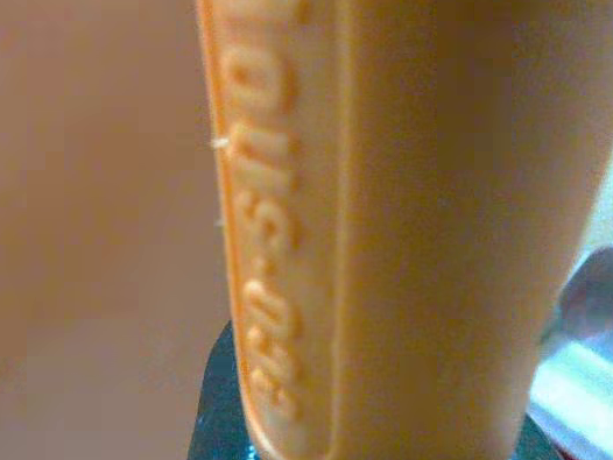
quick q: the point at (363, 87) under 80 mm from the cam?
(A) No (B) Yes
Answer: (B)
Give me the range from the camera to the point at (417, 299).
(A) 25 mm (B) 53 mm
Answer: (B)
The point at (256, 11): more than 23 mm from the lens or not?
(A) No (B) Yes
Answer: (B)
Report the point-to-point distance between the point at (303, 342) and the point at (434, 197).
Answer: 26 mm.
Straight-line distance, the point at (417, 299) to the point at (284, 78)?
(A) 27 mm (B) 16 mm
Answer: (A)
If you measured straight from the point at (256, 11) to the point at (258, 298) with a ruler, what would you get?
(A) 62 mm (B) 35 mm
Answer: (B)
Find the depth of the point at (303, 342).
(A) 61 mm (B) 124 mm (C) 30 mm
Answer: (A)
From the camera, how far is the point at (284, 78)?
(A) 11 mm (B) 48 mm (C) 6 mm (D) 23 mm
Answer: (B)
